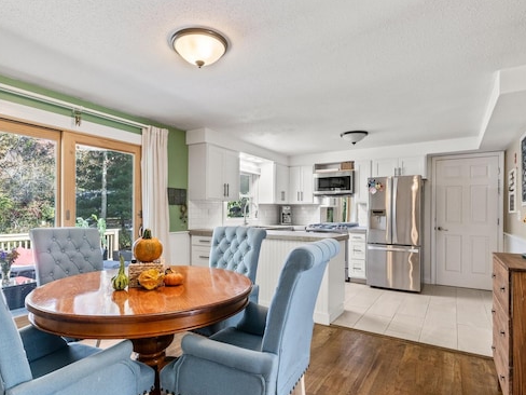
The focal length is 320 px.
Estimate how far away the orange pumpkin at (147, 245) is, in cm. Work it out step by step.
Edges: (147, 228), (147, 263)
Actual size ≈ 19.0 cm
Apparent size = 263 - 228 = 35 px
Depth = focal length · actual size / apparent size = 320 · 19.0 / 35 = 173.7 cm
